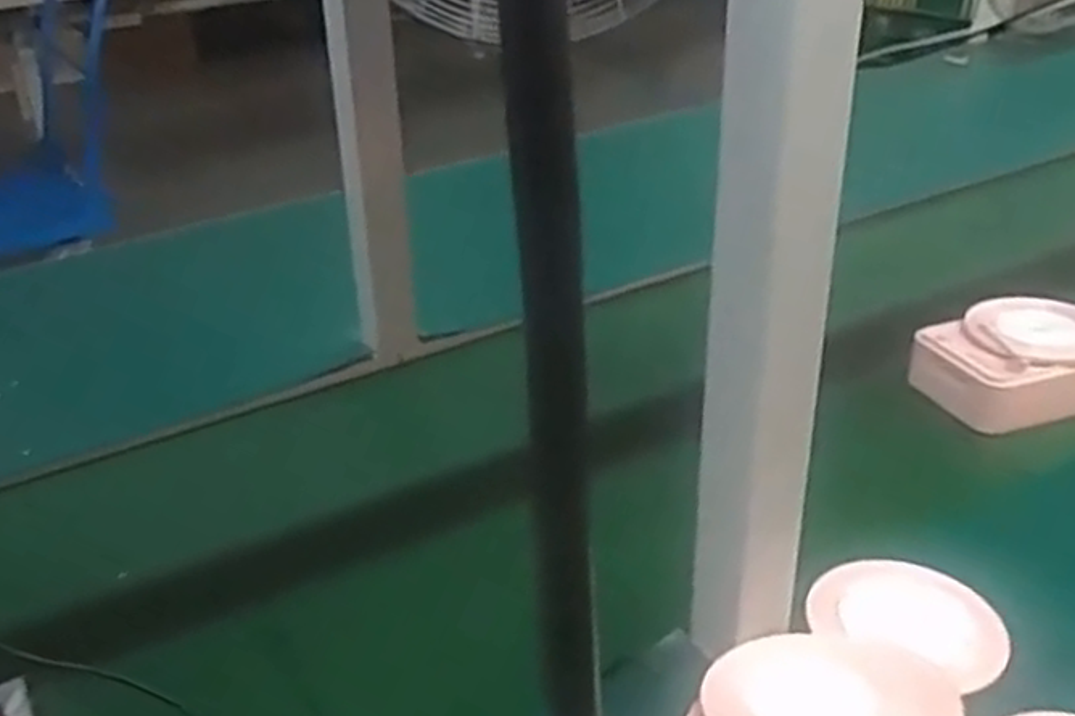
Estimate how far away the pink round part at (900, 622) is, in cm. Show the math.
Opposite edges: (815, 581), (1009, 662)
True size ≈ 11.8 cm
Apparent size = √((1009 − 815)² + (662 − 581)²) = 210 px
Focal length ≈ 1050 px
Distance from the camera = focal length × true size / apparent size = 1050 × 11.8 / 210 = 59.0 cm
